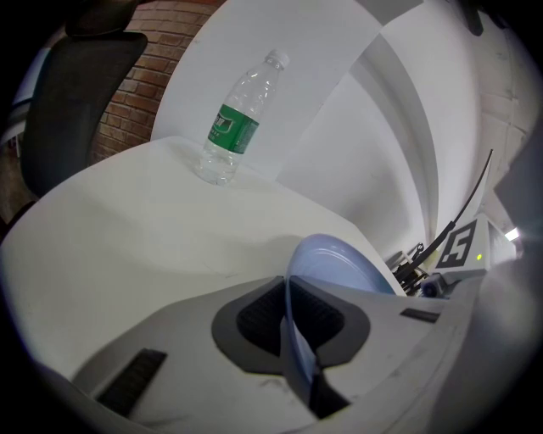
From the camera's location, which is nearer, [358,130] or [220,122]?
[220,122]

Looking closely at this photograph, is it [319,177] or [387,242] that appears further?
[387,242]

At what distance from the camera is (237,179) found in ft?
0.880

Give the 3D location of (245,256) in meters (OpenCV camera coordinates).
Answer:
(-0.033, 0.046, 0.133)

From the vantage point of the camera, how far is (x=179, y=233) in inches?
4.18

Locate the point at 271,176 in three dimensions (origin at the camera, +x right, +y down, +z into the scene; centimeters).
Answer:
(-1.3, -11.7, 38.8)

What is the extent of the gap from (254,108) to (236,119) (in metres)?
0.032

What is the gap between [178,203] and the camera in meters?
0.130

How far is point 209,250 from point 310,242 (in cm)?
12.5

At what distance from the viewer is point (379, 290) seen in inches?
6.65

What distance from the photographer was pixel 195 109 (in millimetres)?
244

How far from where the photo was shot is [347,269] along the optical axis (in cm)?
18.4

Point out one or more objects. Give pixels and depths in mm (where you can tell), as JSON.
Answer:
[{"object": "black chair", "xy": [77, 102]}, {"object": "bottle", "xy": [238, 123], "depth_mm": 149}, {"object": "plate", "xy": [339, 265], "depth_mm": 181}]

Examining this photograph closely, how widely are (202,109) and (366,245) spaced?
715 millimetres

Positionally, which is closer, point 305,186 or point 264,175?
point 264,175

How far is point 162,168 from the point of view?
0.153 m

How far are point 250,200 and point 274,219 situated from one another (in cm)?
5.7

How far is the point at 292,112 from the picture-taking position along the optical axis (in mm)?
287
